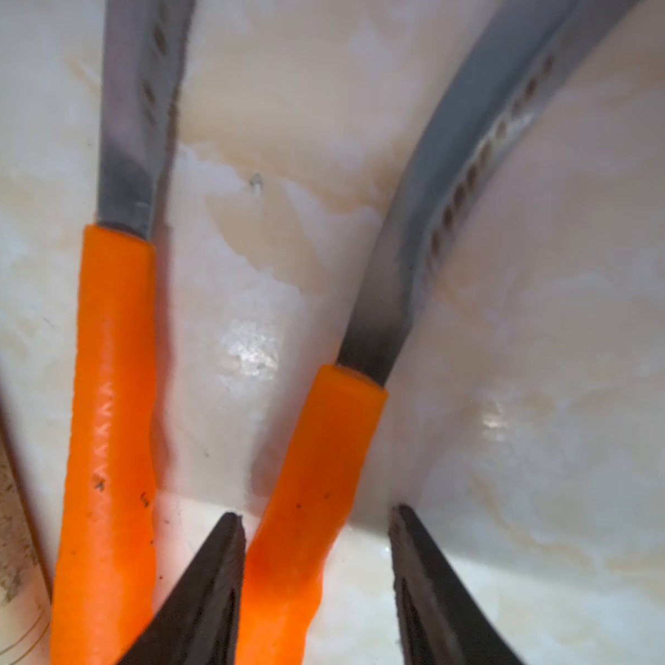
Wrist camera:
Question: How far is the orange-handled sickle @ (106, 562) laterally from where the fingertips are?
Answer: 5.6 cm left

